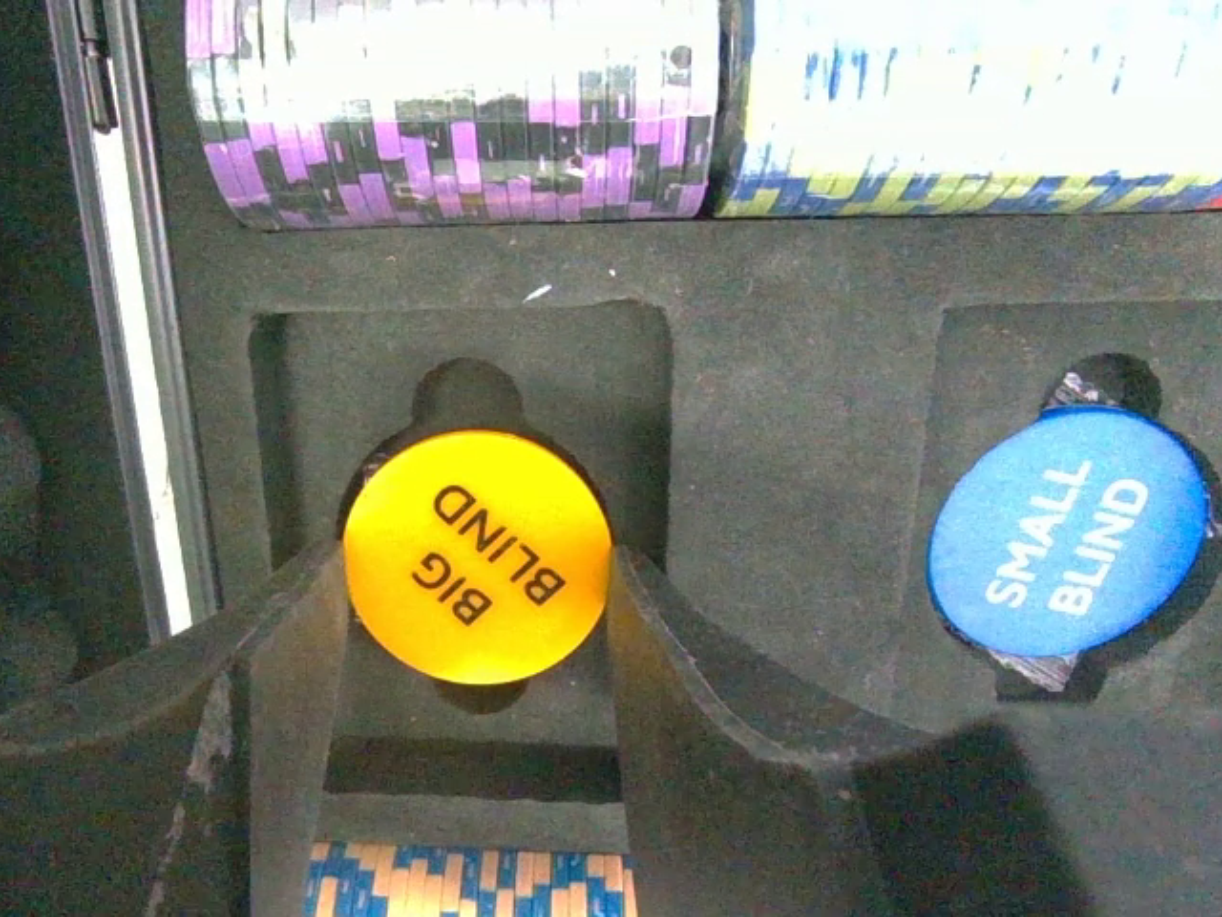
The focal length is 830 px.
Query: Before I do anything, I need to know how wide the blue marker seen at (1068, 532) is. Use inches.
Result: 1.9 inches.
Query: To grasp the orange Big Blind marker seen at (478, 535), what opening width is needed in inches?
Result: 1.8 inches.
Query: What depth does the camera see the orange Big Blind marker seen at (478, 535) at in inches?
Result: 5.4 inches.
Query: How far into the scene is the blue marker seen at (1068, 532), counting from the camera in inches?
Result: 5.8 inches.
